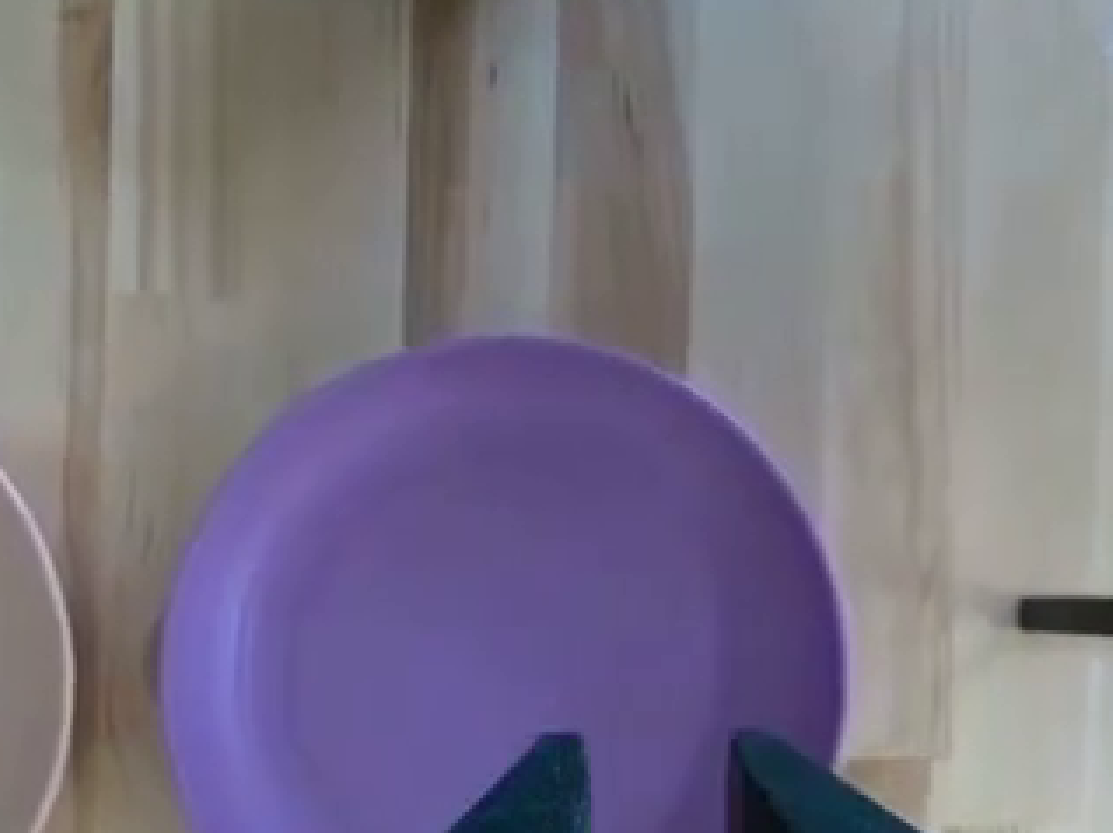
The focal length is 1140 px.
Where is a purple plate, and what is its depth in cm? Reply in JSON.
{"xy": [509, 554], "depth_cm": 34.5}
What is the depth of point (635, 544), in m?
0.35
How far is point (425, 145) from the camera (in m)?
0.34
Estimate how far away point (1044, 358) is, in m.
0.36
